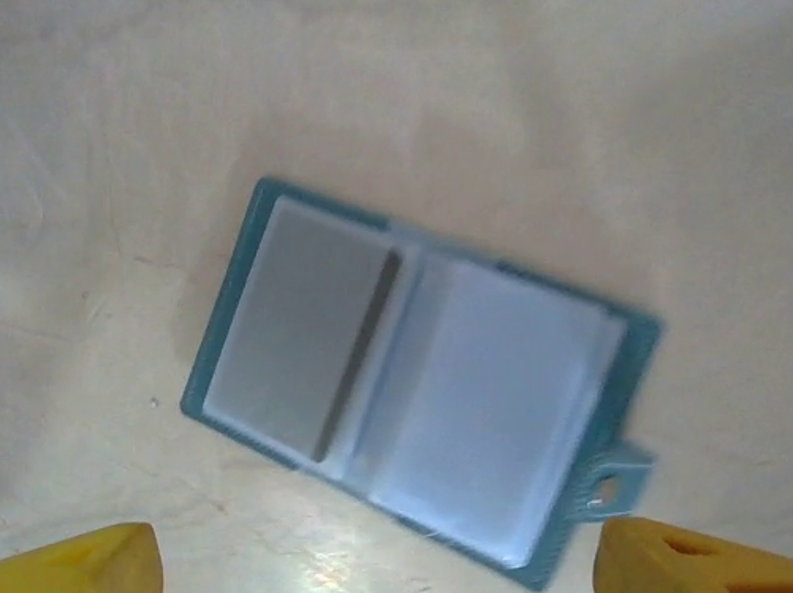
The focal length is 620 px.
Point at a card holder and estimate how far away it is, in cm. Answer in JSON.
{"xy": [421, 385], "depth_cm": 22.3}
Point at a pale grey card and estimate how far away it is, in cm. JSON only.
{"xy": [303, 328], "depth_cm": 24.1}
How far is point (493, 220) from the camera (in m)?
0.223
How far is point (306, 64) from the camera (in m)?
0.246
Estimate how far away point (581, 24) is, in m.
0.212
